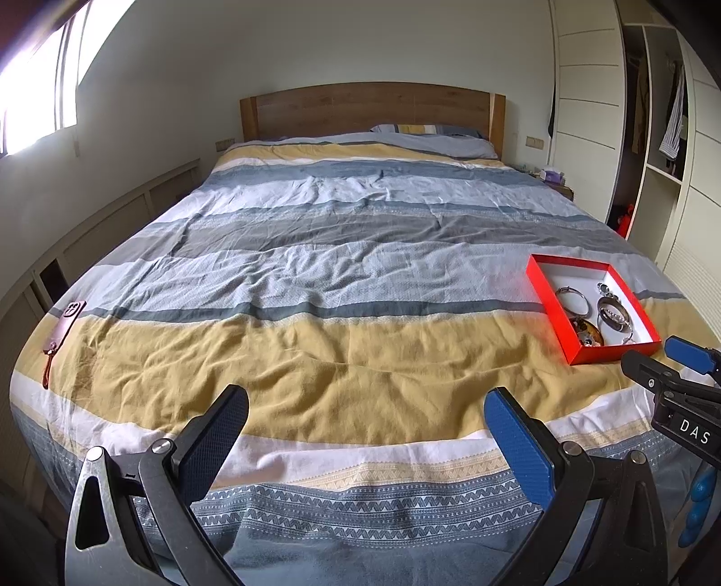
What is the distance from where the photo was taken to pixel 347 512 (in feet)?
0.507

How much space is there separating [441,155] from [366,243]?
1.223 m

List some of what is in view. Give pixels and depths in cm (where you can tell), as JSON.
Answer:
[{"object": "flat reddish-brown phone case", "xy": [66, 318]}, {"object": "strap", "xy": [48, 365]}, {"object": "box", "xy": [586, 356], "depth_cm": 26.8}]

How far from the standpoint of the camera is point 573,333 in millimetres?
277

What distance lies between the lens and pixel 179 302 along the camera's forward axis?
374 mm

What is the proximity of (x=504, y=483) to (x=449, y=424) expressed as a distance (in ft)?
0.264

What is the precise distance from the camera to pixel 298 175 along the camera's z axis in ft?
3.378

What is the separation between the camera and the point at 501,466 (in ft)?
0.555

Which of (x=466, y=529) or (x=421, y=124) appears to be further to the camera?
(x=421, y=124)

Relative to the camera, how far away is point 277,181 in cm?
95.2

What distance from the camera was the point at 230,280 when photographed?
0.413m

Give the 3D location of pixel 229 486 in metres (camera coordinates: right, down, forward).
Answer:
(-0.117, 0.154, 0.181)

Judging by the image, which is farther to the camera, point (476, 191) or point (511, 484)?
point (476, 191)

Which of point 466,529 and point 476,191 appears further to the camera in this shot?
point 476,191

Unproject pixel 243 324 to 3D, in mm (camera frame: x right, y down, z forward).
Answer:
(-161, 23, 338)

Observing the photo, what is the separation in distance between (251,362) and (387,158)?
1252mm

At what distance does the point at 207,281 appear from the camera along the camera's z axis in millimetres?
415

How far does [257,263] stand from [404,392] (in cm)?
34.6
